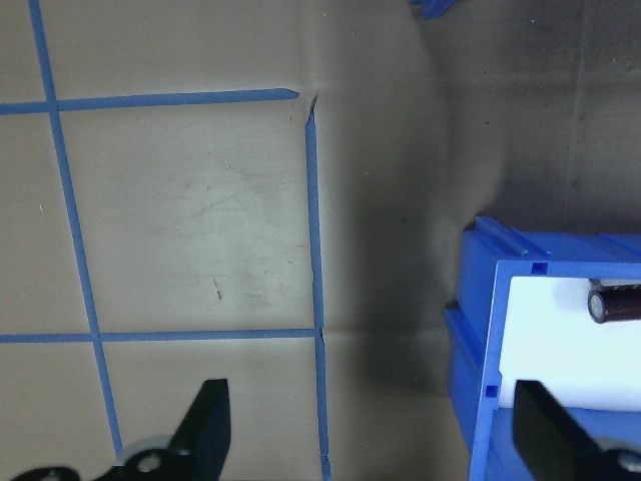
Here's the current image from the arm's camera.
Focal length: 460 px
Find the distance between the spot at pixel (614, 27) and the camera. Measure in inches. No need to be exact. 15 in
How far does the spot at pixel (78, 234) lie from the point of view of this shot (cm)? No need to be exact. 46 cm
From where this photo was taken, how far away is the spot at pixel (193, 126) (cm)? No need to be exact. 43 cm
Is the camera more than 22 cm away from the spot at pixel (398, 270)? Yes
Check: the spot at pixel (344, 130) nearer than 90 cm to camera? Yes
